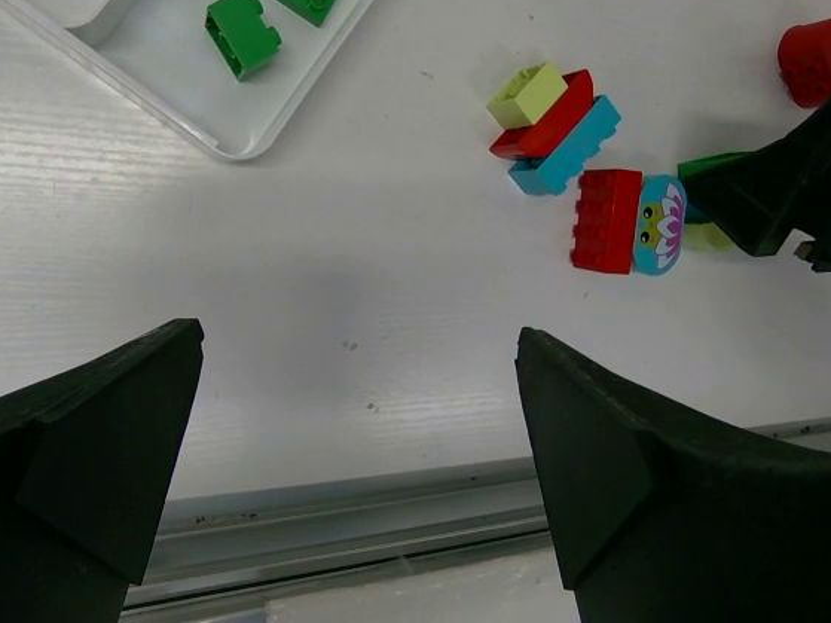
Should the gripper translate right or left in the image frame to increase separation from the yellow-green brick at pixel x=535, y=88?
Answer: left
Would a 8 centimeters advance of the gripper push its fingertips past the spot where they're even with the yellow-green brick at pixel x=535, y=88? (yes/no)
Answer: no
